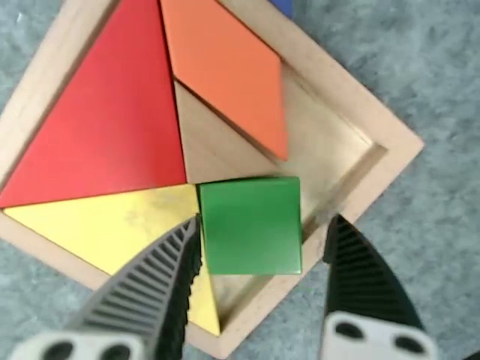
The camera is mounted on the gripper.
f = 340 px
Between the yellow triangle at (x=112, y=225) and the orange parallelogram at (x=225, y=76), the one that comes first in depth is the orange parallelogram.
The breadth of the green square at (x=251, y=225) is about 0.033 metres.
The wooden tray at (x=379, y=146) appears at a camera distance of 0.119 metres.
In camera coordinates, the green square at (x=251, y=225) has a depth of 0.115 metres.
